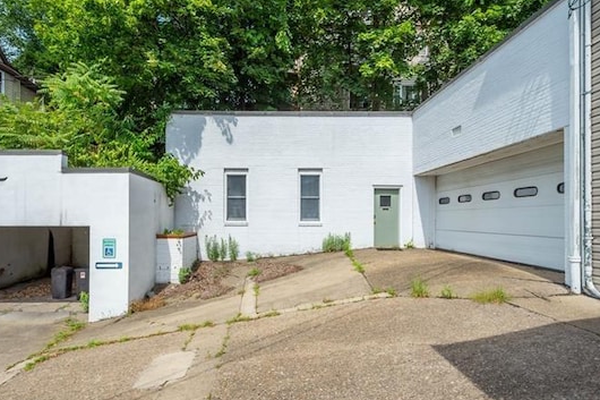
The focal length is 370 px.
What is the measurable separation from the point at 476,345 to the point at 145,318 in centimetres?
534

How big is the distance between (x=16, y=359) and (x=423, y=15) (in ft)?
56.4

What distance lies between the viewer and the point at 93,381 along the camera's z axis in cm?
401

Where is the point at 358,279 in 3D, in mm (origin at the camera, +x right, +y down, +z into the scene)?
(1205, 1667, 7841)

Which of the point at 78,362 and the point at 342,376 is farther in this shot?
the point at 78,362

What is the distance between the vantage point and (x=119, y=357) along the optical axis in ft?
15.5

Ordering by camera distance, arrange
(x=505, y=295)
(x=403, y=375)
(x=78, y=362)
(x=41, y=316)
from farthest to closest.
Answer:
1. (x=41, y=316)
2. (x=505, y=295)
3. (x=78, y=362)
4. (x=403, y=375)

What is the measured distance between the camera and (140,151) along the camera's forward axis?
1138 centimetres

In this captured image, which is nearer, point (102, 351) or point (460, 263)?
point (102, 351)

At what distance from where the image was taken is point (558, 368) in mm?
3508

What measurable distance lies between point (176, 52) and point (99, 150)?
4.37 meters

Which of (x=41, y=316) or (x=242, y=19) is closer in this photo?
(x=41, y=316)

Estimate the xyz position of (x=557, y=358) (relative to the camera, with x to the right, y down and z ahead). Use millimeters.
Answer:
(2487, 1543, 3731)

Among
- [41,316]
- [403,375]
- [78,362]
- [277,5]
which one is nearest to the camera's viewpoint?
[403,375]

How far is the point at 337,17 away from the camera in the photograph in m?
15.7

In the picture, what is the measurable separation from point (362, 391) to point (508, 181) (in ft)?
23.0

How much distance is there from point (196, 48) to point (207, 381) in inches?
452

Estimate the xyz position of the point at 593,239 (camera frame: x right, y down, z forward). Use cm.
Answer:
(437, 60, 585)

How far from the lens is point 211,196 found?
11.4m

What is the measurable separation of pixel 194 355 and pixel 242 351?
0.65 meters

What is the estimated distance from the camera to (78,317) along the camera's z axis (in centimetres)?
690

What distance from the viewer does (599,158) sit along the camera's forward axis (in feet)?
19.1

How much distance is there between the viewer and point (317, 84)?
1719 centimetres
